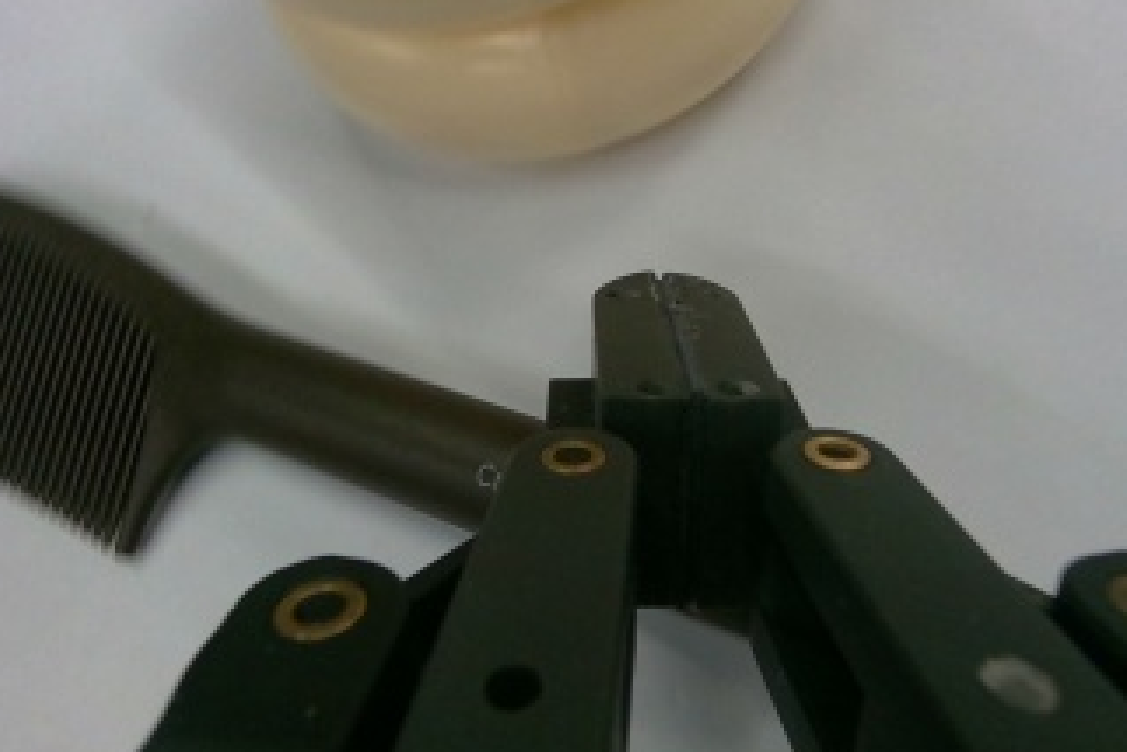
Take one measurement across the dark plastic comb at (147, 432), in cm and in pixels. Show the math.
True span ≈ 4.4 cm
Edge pixels: (101, 541), (202, 306)
Span in the image = √((202 − 101)² + (541 − 306)²) = 256 px
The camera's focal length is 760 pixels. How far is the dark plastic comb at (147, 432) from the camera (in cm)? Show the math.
Distance = focal length × true span / span in the image = 760 × 4.4 / 256 = 13.1 cm
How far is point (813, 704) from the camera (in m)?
0.069
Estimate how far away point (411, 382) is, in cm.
10.7
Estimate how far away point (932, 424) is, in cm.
11.1
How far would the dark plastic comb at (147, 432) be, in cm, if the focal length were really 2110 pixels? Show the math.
Distance = focal length × true span / span in the image = 2110 × 4.4 / 256 = 36.3 cm
